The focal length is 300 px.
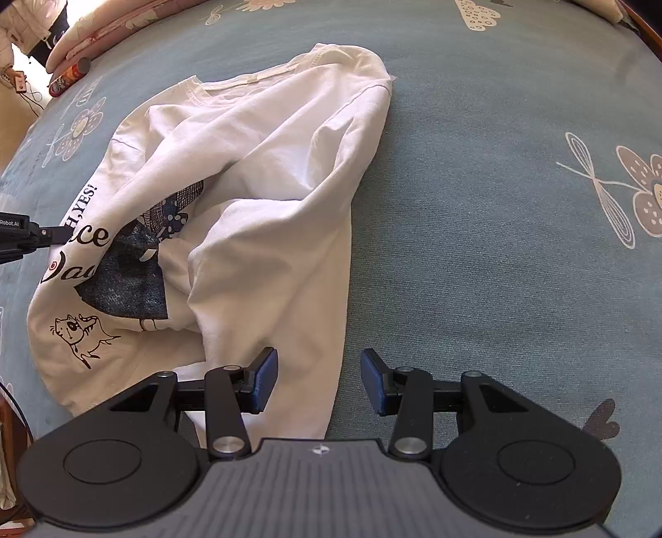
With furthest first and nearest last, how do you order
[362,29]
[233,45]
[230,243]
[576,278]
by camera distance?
[233,45] → [362,29] → [576,278] → [230,243]

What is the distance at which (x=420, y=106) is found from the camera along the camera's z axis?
245 millimetres

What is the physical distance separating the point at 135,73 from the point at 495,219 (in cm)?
67.7

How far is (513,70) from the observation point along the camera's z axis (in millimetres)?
235

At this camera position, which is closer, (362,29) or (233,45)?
(362,29)

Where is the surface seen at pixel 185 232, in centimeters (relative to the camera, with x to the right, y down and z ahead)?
(-9.7, -3.7, 20.6)

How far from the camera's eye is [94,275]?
0.17 meters

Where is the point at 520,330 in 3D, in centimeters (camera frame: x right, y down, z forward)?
(13.7, 3.1, 17.7)

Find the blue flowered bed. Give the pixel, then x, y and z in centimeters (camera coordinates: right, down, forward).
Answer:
(475, 207), at (11.7, -5.9, 20.7)

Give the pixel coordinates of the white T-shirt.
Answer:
(265, 198)

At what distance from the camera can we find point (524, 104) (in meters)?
0.22

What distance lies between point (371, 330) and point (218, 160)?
15.5 cm

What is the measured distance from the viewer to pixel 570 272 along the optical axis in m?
0.18

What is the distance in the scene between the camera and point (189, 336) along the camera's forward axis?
0.684 ft

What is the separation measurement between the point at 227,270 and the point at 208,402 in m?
0.08

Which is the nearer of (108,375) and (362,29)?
(108,375)

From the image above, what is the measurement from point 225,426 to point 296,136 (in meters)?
0.20

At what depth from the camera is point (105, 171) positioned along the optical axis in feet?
0.93

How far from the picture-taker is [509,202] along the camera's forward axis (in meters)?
0.20
